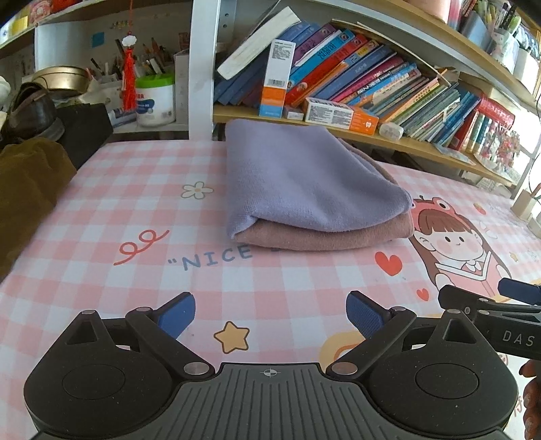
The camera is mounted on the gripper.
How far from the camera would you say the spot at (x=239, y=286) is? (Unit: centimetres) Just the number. 20.3
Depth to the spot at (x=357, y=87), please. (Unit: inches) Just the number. 16.7
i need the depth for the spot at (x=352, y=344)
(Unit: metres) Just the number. 0.175
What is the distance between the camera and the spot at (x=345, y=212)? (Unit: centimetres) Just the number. 22.3
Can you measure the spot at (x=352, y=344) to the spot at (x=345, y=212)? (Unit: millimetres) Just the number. 115
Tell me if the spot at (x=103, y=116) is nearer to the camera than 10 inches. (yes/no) No.
